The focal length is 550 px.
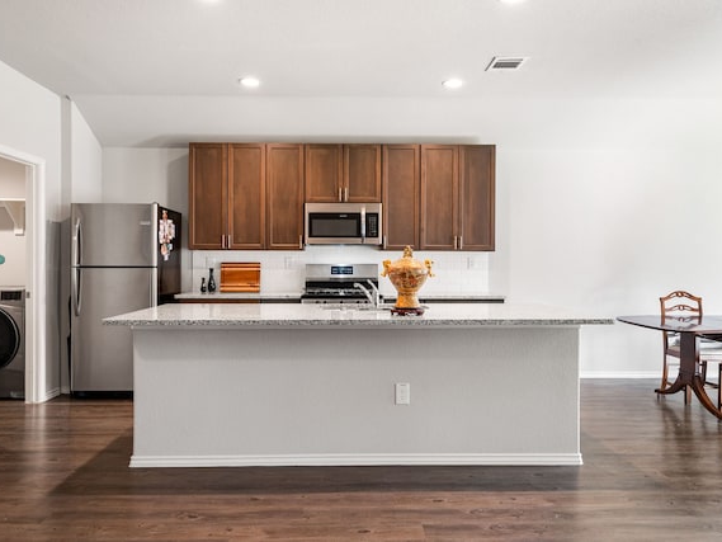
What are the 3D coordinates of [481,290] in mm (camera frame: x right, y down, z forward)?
(1173, 185, 5364)

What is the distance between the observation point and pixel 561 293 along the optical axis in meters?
5.40

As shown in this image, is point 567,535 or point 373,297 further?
point 373,297

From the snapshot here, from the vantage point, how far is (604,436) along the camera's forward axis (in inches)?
136

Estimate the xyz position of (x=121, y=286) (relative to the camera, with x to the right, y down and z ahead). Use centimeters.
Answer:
(-196, 12, 445)

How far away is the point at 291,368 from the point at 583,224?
3.69 meters

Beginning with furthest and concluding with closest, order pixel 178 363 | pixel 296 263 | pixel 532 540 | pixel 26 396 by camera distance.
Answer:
pixel 296 263, pixel 26 396, pixel 178 363, pixel 532 540

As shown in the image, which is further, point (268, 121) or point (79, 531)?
point (268, 121)

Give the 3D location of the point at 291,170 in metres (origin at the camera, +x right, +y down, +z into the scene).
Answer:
(-0.63, -0.90, 4.93)

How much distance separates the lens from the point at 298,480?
8.84ft

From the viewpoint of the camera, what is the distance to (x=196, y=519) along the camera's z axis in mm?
2264

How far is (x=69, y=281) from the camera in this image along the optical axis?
4565mm

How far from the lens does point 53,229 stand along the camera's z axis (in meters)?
4.45

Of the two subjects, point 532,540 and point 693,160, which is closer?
point 532,540

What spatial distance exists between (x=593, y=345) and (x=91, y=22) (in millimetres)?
4913

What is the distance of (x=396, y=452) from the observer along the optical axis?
292 centimetres

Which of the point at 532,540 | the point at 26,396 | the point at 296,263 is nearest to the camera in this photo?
the point at 532,540

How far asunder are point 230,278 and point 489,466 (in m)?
3.13

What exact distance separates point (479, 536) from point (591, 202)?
4.07 m

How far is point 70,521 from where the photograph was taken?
2.23 meters

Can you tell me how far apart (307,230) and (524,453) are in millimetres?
2725

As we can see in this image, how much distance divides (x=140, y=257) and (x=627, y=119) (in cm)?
444

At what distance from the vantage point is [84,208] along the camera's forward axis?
4.40m
